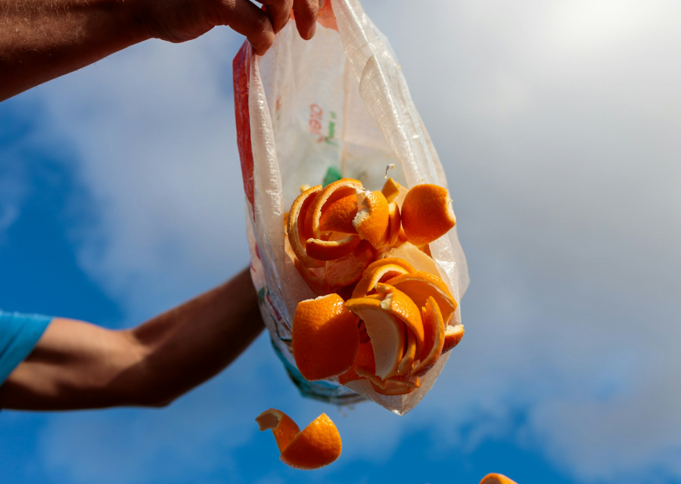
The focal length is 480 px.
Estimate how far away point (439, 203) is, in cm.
37.9
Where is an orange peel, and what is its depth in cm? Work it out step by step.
Pixel: (303, 442)
Edges: (256, 420), (340, 455)
Size in pixels = √((340 − 256)² + (455 − 420)²) = 91 px
True size ≈ 7.6 cm
Distance = focal length × true size ÷ size in pixels = 480 × 7.6 ÷ 91 = 40.1 cm
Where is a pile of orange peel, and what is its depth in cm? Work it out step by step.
Pixel: (371, 283)
Edges: (359, 181), (379, 393)
Size in pixels = √((379 − 359)² + (393 − 181)²) = 213 px
True size ≈ 16.7 cm
Distance = focal length × true size ÷ size in pixels = 480 × 16.7 ÷ 213 = 37.6 cm
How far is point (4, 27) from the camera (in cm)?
42.8
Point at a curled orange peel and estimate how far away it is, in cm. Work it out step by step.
Pixel: (324, 337)
Edges: (322, 379), (328, 294)
Size in pixels = √((328 − 322)² + (379 − 294)²) = 85 px
True size ≈ 6.2 cm
Distance = focal length × true size ÷ size in pixels = 480 × 6.2 ÷ 85 = 35.0 cm
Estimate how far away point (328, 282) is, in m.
0.42
